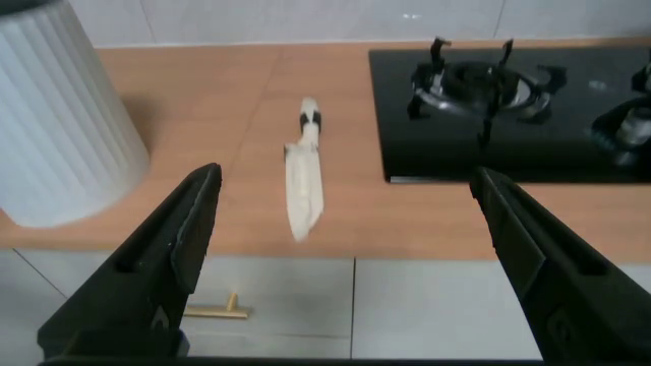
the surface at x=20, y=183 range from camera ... 30.6 cm
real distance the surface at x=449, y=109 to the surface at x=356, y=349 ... 41.7 cm
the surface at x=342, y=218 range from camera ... 34.7 cm
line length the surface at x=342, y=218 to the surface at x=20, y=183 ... 30.3 cm
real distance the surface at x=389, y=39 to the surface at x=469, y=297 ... 59.3 cm
